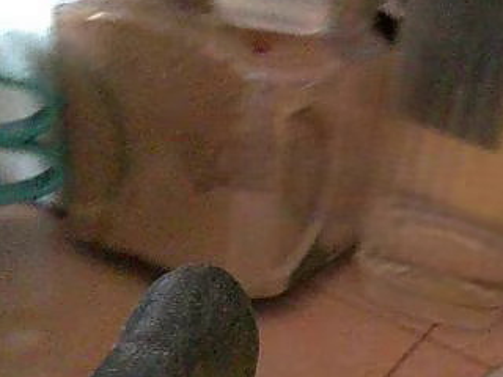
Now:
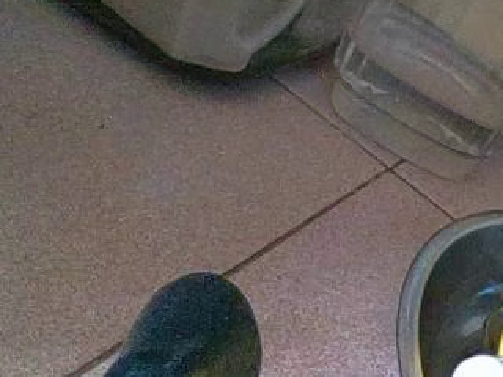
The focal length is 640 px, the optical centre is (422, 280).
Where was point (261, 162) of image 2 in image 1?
[313, 363]
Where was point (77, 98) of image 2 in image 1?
hidden
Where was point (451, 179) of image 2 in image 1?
[482, 329]
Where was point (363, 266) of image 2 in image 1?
out of view
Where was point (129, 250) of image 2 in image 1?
out of view
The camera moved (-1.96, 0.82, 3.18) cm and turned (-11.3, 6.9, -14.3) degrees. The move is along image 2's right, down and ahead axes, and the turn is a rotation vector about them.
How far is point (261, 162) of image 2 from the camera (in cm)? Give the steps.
Match in image 1: (313, 363)
Lens distortion: small
Corrected for the turn = (313, 363) rotated by (11.3, -6.9, 14.3) degrees = (231, 198)
Shift in y = 198 − 162 = 36 px
Pixels from centre = 198 − 280 = -82 px
Depth = (focal length × move down − pixels from centre × move ahead) / shift = (640 × 0.82 − (-82) × 3.18) / 36 = (524.8 − (-260.76)) / 36 = 785.56 / 36 = 21.8 cm
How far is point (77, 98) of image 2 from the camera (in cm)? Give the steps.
Match in image 1: hidden, so can't triangulate
Estimated depth ≈ 19.4 cm
